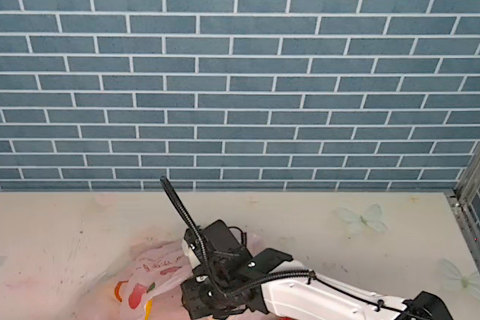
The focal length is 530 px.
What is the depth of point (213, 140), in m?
1.160
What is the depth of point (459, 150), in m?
1.184
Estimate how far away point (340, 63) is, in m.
1.015
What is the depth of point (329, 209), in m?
1.220
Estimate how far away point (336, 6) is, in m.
0.932
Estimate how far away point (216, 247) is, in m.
0.755
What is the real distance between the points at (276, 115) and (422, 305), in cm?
63.6
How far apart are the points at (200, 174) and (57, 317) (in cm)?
45.9
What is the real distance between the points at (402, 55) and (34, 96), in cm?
72.0
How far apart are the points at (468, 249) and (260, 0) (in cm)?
69.5
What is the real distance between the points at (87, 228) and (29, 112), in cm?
27.0
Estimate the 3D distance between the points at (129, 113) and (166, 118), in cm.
7.8
